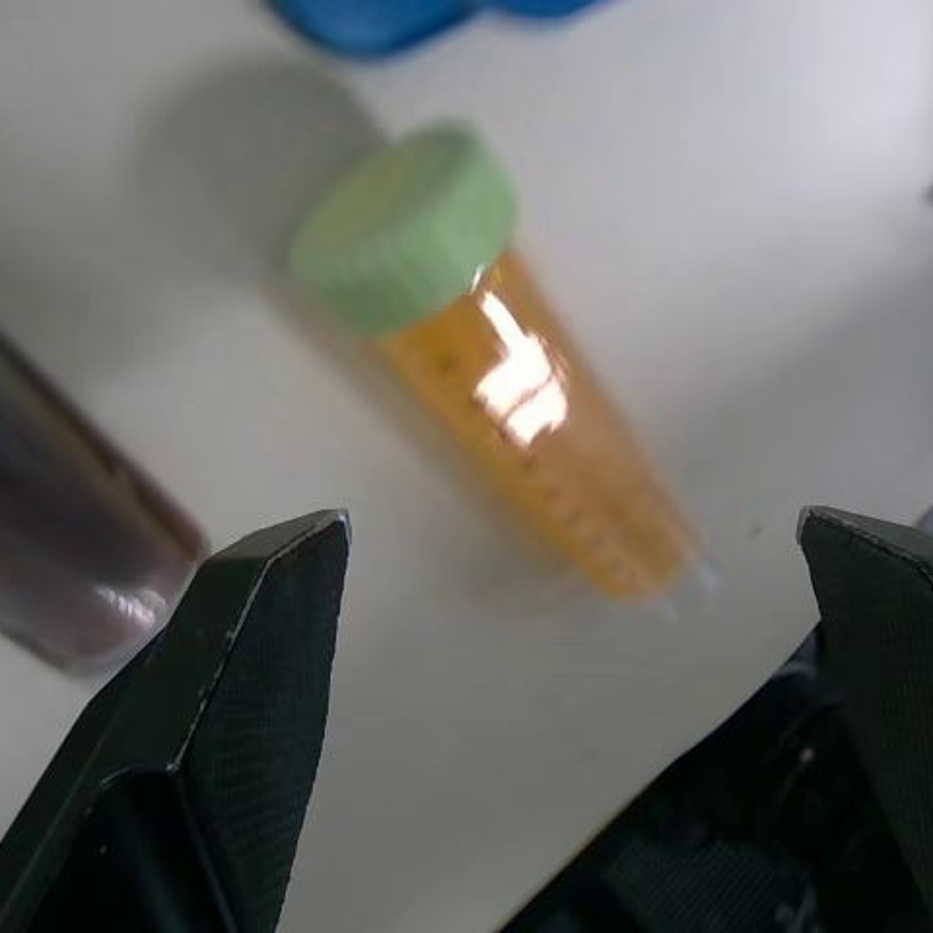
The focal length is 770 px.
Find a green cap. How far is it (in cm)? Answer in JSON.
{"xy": [405, 232], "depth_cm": 10.4}
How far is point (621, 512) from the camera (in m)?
0.17
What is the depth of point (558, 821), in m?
0.22
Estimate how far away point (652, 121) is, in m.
0.16
